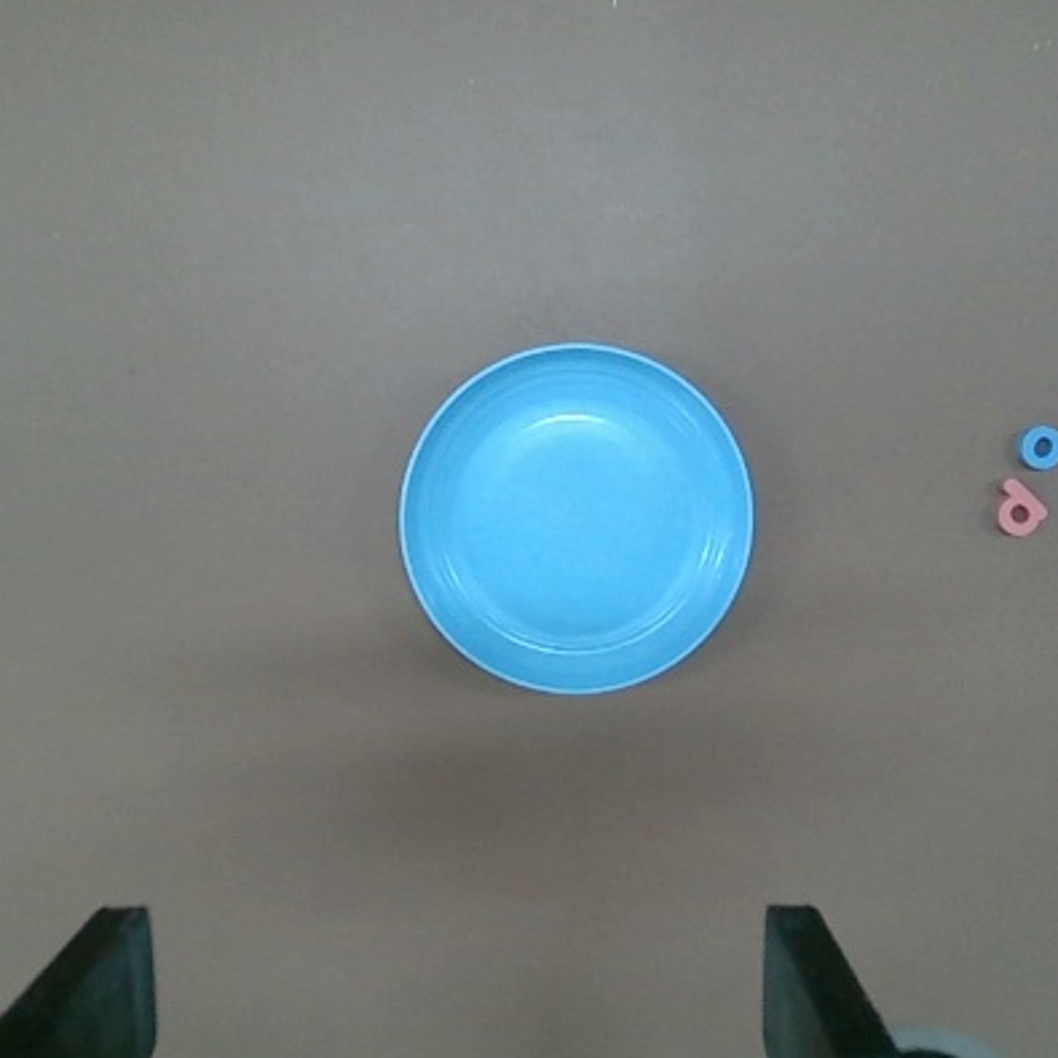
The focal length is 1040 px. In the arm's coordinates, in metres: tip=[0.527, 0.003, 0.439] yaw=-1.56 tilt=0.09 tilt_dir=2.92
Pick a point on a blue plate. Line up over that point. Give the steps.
Blue plate: at (577, 518)
Where the gripper would land: (526, 511)
Error right in the image: about 0.029 m
Error up in the image: about -0.004 m
Image right, in the arm's axes = (cos(yaw), sin(yaw)) = (cos(-1.56), sin(-1.56)) = (0.011, -1.000)
Image up, in the arm's axes = (-sin(yaw), cos(yaw)) = (1.000, 0.011)
Move = error right * image right + error up * image up = 0.029 * (0.011, -1.000) + (-0.004) * (1.000, 0.011) = (-0.004, -0.029) m
Goal = tip + move = (0.527, 0.003) + (-0.004, -0.029) = (0.523, -0.026) m
Distance to move = sqrt((-0.004)^2 + (-0.029)^2) = 0.029 m
Lined up before moving (within 0.02 m)? 0.029 >= 0.02, so no
